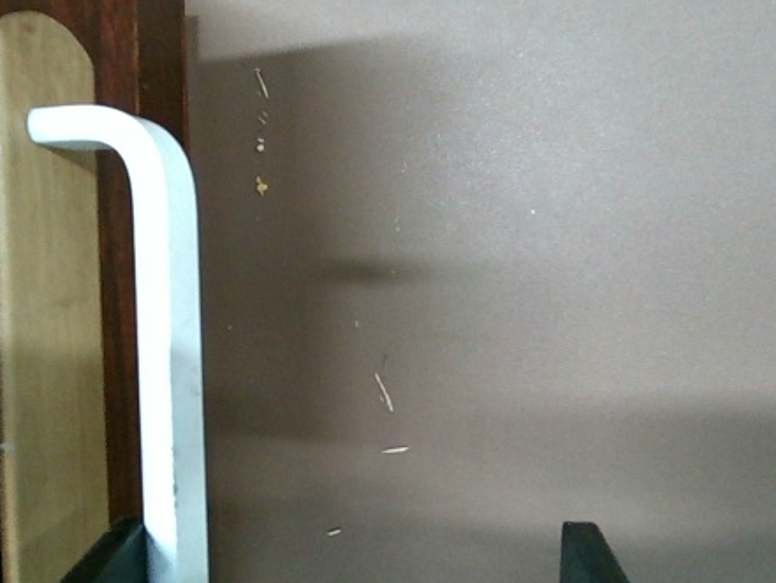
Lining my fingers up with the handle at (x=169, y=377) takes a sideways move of 36 millimetres to the left.
